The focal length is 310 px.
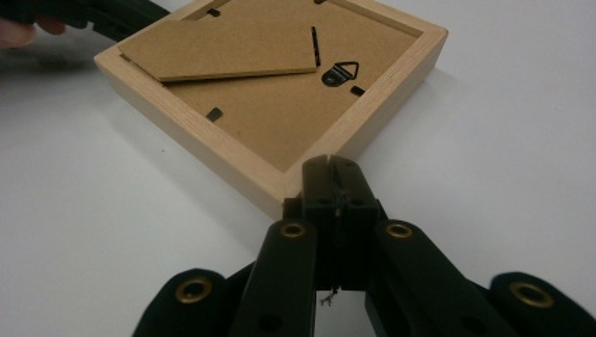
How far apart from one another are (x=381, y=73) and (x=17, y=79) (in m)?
0.21

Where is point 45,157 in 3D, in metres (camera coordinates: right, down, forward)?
(-0.124, -0.005, 0.149)

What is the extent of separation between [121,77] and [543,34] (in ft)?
0.79

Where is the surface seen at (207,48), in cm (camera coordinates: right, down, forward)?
(-4.0, -5.3, 13.4)

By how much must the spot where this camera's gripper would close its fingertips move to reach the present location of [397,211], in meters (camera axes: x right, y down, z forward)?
(0.033, 0.012, 0.017)

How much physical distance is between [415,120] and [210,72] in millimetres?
102

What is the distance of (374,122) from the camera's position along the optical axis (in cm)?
12.4

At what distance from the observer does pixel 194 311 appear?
50mm

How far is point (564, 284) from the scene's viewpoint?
0.11 metres

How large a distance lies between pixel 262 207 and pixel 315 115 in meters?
0.04

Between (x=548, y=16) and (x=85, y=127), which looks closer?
(x=85, y=127)

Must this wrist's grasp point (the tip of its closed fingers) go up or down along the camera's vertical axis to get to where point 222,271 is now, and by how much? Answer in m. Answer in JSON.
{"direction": "down", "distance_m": 0.033}

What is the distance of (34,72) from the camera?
18.4cm

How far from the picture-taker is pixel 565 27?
0.639 feet

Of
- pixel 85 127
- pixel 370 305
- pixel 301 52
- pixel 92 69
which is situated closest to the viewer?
pixel 370 305

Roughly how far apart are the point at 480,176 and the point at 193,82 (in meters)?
0.13

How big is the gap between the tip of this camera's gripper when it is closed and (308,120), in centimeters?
2.5

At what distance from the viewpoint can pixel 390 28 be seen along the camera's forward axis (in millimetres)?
156

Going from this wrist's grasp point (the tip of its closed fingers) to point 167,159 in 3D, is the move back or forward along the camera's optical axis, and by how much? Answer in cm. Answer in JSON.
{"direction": "forward", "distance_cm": 3.4}

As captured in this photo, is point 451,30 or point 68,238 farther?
point 451,30

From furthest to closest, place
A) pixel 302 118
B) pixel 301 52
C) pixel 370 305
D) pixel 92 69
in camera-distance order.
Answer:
pixel 92 69, pixel 301 52, pixel 302 118, pixel 370 305

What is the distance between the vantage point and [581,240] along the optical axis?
4.74 inches

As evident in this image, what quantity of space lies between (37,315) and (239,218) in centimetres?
8.0

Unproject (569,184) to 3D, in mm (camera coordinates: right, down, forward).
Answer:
(120, 7, 134)

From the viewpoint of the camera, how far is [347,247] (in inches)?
2.83

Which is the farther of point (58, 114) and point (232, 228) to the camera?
point (58, 114)

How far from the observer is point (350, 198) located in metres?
0.07
